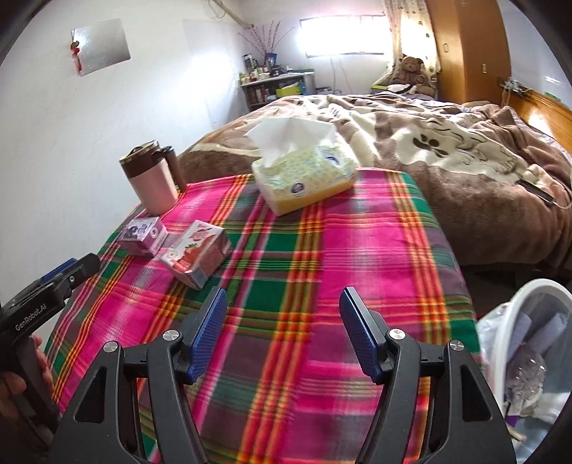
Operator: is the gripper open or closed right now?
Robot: Open, fingers apart
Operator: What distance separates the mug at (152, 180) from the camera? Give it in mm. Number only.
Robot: 344
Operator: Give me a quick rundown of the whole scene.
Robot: It's a bedroom-like space with a plaid-covered surface in front, holding a tissue box, a brown and white cup-like container and two small boxes. Behind it is a bed with a brown floral cover, with a small shelf and a window at the back. Black gripper fingers stick up at the bottom, and a white tub of odds and ends sits at the lower right.
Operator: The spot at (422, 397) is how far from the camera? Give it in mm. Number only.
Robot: 105
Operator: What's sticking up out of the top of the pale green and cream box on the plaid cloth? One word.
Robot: Tissue
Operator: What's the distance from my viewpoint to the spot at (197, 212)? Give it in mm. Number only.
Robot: 349
